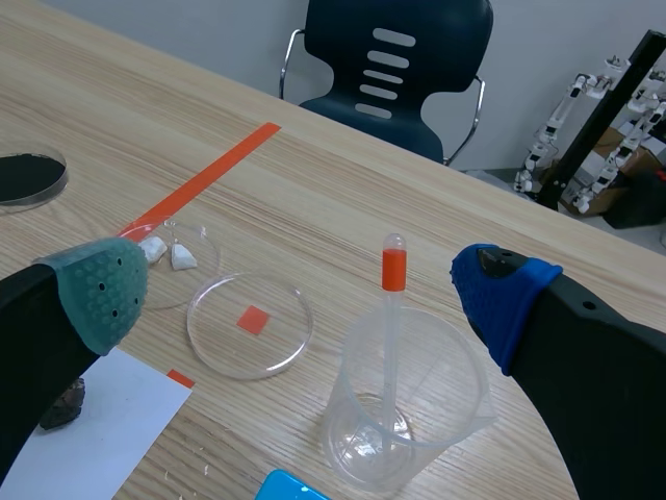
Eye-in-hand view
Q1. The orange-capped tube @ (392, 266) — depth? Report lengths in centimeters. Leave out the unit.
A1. 20.9

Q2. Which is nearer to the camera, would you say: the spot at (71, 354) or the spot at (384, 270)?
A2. spot at (71, 354)

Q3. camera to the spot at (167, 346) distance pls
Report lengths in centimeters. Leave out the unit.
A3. 28.4

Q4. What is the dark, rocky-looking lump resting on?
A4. The dark lump is resting on a white sheet of paper.

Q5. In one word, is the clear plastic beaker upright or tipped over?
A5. Upright

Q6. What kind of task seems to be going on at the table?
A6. Robotic handling of lab items

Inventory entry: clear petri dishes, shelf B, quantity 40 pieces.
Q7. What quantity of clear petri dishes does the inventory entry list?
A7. The entry lists 40 pieces.

